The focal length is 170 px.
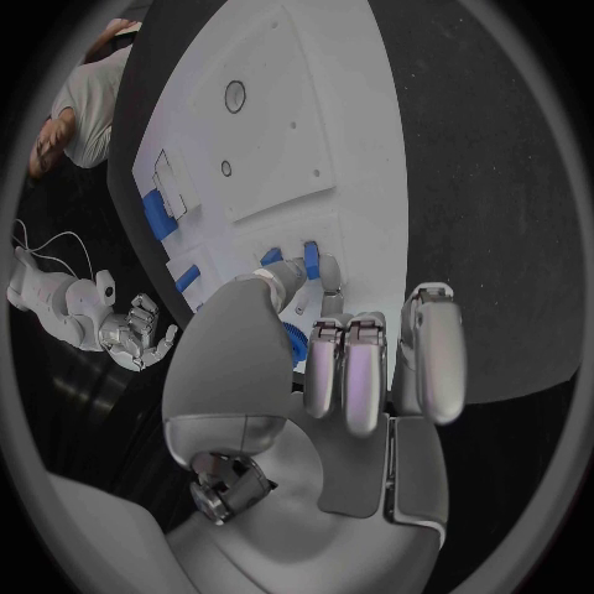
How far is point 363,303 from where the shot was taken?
0.15 m

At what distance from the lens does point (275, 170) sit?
11.2cm

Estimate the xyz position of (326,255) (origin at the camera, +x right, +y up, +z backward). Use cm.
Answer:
(2.2, 2.8, -13.1)

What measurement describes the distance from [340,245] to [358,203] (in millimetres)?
29

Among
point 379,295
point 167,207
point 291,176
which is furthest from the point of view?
point 167,207

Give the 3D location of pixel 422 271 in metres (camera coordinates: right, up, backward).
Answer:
(0.102, 0.018, -0.115)

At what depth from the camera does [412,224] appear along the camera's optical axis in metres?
0.10

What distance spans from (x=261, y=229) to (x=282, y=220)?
2.3 centimetres

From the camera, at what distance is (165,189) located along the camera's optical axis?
0.518 feet

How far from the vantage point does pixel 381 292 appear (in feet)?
0.46

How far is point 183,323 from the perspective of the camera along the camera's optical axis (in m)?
0.50

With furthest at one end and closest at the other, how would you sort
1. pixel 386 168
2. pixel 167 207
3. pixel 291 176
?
pixel 167 207 > pixel 291 176 > pixel 386 168

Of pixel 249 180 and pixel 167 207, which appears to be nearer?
pixel 249 180

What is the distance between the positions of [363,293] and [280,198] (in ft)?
0.32

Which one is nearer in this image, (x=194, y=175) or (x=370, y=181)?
(x=370, y=181)

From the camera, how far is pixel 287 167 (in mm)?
107

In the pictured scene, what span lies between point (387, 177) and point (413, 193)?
0.02 meters

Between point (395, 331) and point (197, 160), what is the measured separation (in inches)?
9.96

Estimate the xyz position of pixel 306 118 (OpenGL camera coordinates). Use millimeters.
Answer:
(5, 94, -85)

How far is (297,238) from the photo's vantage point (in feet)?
0.45

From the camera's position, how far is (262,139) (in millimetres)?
101

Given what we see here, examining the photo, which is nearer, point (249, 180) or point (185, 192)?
point (249, 180)

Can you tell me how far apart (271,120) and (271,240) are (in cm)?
8.1
